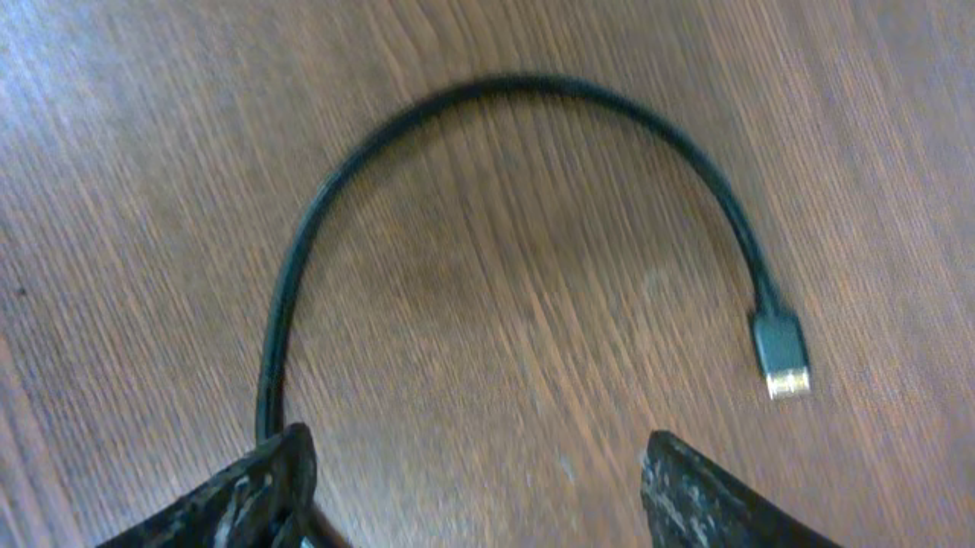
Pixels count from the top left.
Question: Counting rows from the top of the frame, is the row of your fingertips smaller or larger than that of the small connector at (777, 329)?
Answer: The row number is larger for the fingertips.

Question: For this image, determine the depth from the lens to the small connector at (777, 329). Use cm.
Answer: Along the camera's viewing axis, the small connector at (777, 329) is 17.1cm out.

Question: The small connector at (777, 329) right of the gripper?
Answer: yep

